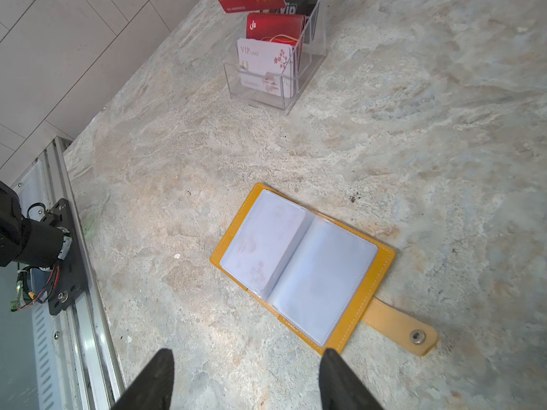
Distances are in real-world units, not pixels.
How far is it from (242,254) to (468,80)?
272 millimetres

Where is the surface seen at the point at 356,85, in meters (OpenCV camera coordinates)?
(0.094, -0.129, 0.325)

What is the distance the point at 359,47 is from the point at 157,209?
0.334 metres

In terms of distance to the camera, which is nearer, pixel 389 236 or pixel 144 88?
pixel 389 236

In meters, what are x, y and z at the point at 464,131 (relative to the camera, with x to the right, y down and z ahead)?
(0.170, -0.061, 0.264)

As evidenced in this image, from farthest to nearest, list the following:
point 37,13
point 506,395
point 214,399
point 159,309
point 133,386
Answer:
point 37,13, point 159,309, point 214,399, point 506,395, point 133,386

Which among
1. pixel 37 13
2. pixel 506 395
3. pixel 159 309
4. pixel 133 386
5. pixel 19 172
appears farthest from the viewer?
pixel 19 172

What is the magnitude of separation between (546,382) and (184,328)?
292 mm

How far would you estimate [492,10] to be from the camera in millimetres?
302

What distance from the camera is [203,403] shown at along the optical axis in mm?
245

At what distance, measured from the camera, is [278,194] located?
0.305 metres

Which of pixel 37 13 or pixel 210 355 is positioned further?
pixel 37 13

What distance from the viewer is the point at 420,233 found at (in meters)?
0.243

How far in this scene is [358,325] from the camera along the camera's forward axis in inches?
9.04

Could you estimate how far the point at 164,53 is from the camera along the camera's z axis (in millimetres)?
518

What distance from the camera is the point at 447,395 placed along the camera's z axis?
0.197 m

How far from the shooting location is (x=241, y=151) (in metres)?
0.349

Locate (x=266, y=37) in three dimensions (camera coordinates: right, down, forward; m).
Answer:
(-0.013, -0.199, 0.341)

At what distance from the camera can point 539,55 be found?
270mm

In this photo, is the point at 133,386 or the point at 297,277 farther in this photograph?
the point at 297,277

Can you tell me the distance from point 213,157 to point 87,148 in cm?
33.3

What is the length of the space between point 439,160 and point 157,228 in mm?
334

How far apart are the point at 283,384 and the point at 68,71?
0.674 meters
